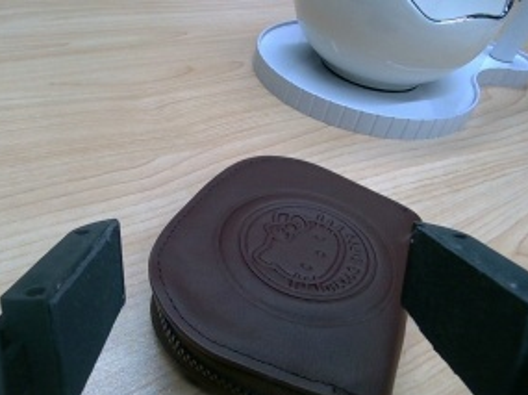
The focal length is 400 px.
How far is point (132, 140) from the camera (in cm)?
22.2
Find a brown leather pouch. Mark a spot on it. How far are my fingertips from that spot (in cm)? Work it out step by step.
Where the fingertips would meet: pixel (260, 245), depth ≈ 11.2 cm
Brown leather pouch: pixel (280, 253), depth ≈ 14.1 cm
Ahead = object depth - fingertip depth = 14.1 - 11.2 = 2.9 cm
Right of the fingertips ≈ 1.0 cm
Down from the fingertips ≈ 0.4 cm
Straight-line distance = √(ahead² + right² + down²) = √(2.9² + 1.0² + 0.4²) = 3.1 cm
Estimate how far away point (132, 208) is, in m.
0.186
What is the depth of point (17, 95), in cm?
23.9
